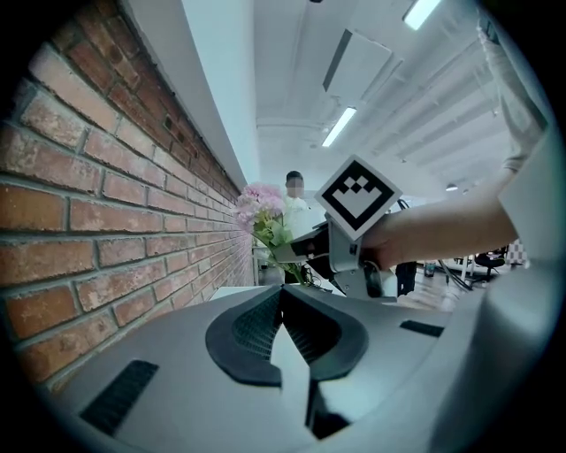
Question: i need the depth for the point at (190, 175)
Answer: 0.417 m

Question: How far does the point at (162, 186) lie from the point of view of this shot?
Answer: 0.276 m

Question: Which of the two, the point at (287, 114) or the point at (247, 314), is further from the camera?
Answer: the point at (287, 114)

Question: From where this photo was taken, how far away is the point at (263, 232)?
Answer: 0.206 m

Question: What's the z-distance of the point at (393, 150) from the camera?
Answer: 3.074 m

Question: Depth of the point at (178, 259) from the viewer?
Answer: 0.337 m

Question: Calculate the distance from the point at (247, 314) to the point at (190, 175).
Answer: 0.528 m

